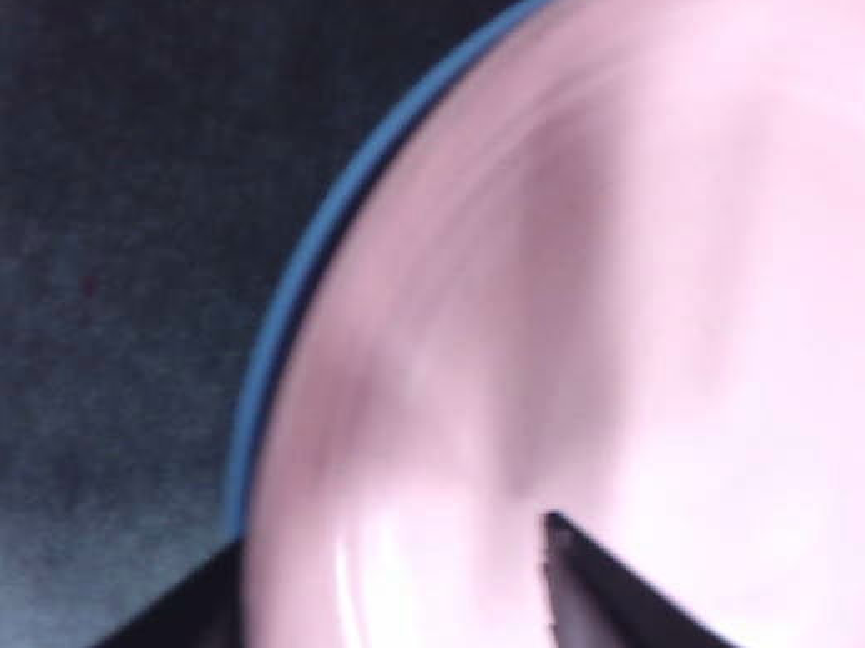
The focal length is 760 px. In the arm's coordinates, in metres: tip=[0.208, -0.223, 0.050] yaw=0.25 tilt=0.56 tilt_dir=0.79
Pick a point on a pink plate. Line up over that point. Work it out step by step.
Pink plate: pixel (617, 323)
Going straight down, the gripper lands at: (417, 538)
Error right in the image ≈ 0.030 m
Error up in the image ≈ 0.035 m
Image right, in the arm's axes = (cos(yaw), sin(yaw)) = (cos(0.25), sin(0.25)) = (0.969, 0.247)
Image up, in the arm's axes = (-sin(yaw), cos(yaw)) = (-0.247, 0.969)
Move = error right × image right + error up × image up = 0.030 × (0.969, 0.247) + 0.035 × (-0.247, 0.969) = (0.020, 0.041) m
Target = tip + move = (0.208, -0.223) + (0.020, 0.041) = (0.228, -0.182) m
Distance to move = √(0.020² + 0.041²) = 0.046 m
Lined up before the move (within 0.02 m)? 0.046 ≥ 0.02, so no
